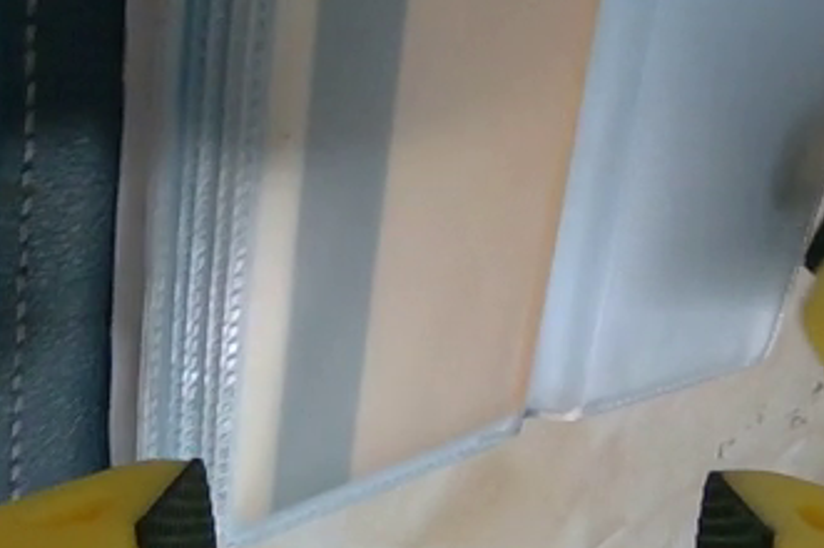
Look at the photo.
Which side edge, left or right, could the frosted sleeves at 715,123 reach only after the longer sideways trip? Left.
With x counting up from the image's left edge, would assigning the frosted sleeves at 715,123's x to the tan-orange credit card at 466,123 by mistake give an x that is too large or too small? Too large.
